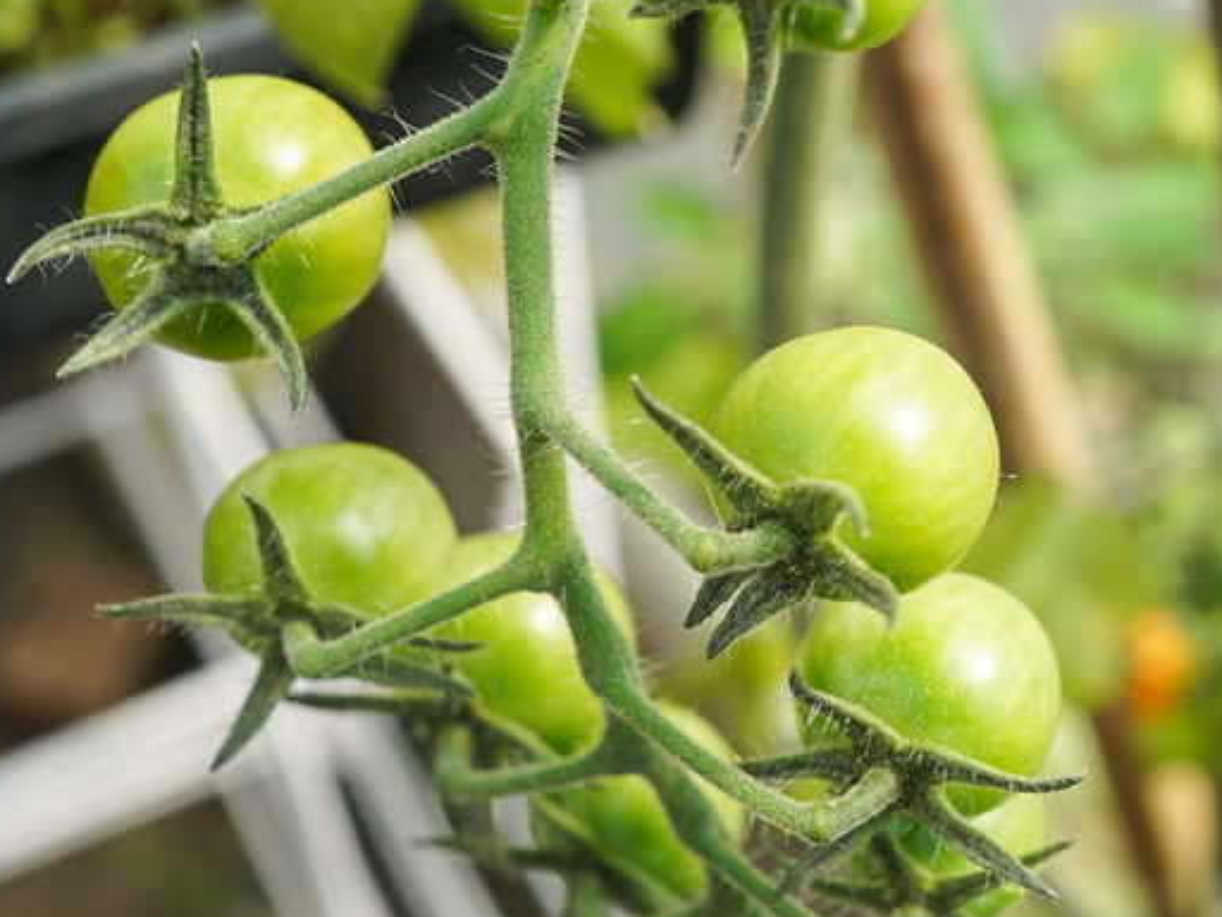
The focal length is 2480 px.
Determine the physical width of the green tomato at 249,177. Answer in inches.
1.0 in
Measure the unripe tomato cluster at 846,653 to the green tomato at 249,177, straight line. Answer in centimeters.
6.8 cm
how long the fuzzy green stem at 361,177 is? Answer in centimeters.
2.7 cm
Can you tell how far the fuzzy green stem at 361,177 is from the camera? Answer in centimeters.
19.5 cm
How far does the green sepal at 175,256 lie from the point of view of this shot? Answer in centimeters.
20.0 cm
